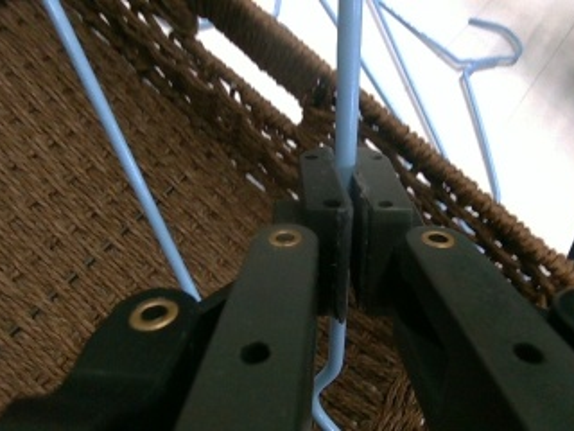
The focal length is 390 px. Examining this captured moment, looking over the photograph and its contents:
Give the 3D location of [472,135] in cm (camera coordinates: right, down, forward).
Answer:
(16.8, -7.2, 34.0)

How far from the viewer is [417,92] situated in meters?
0.337

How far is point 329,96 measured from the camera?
183 millimetres

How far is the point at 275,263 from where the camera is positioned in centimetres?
7.3

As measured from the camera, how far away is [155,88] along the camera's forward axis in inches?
10.83

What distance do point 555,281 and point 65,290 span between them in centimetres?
24.6

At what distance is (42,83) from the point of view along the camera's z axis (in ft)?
0.838

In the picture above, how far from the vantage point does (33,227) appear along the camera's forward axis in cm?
22.6

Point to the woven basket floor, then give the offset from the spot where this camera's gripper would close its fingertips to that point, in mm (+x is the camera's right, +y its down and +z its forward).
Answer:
[49,180], offset (-151, -16, 129)

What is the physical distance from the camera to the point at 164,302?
2.64 inches

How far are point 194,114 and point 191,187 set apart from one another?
0.174 feet

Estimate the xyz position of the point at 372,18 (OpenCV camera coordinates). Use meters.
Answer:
(0.080, -0.184, 0.359)

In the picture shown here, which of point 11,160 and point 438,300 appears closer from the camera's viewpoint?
point 438,300

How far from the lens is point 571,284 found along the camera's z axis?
15.9 cm

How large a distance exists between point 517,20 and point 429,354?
0.480 m

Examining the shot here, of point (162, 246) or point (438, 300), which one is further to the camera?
point (162, 246)

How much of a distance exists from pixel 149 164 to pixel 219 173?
0.044 m

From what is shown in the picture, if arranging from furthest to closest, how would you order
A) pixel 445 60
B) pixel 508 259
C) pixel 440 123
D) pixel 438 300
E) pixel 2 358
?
1. pixel 445 60
2. pixel 440 123
3. pixel 2 358
4. pixel 508 259
5. pixel 438 300
